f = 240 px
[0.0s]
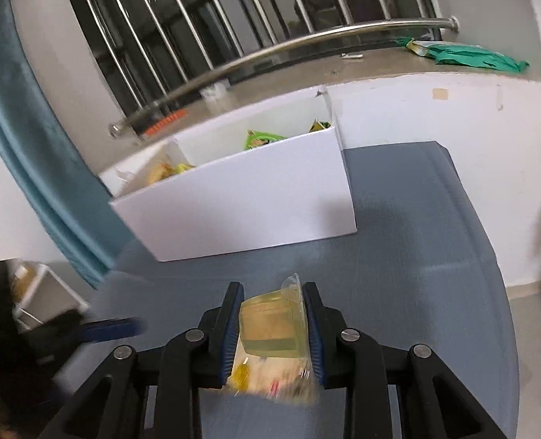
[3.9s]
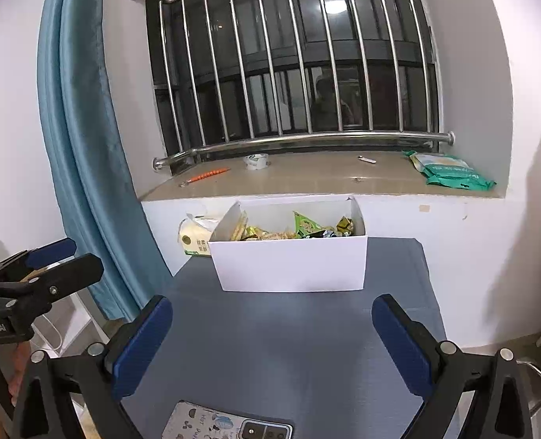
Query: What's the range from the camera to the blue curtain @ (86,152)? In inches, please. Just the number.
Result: 21
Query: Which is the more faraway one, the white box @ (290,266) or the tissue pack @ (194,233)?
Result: tissue pack
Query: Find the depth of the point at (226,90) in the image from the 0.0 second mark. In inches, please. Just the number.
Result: 26
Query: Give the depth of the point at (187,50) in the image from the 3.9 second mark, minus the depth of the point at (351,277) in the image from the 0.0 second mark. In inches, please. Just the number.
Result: 27
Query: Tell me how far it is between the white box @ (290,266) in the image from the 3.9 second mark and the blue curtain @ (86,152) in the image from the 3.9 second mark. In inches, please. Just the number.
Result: 26
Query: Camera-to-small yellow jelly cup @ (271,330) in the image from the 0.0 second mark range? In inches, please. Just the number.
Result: 4
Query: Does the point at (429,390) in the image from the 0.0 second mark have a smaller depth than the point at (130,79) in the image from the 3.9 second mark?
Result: yep
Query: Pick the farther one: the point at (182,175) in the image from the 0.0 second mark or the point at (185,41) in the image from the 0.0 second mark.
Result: point at (185,41) in the image from the 0.0 second mark
